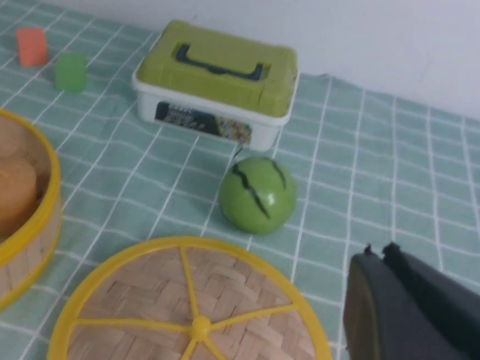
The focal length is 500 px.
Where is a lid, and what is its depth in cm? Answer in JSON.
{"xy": [148, 299], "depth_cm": 41.7}
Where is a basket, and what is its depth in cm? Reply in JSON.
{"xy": [5, 271], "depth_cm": 40.5}
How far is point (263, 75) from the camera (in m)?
0.61
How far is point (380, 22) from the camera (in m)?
0.71
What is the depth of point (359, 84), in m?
0.78
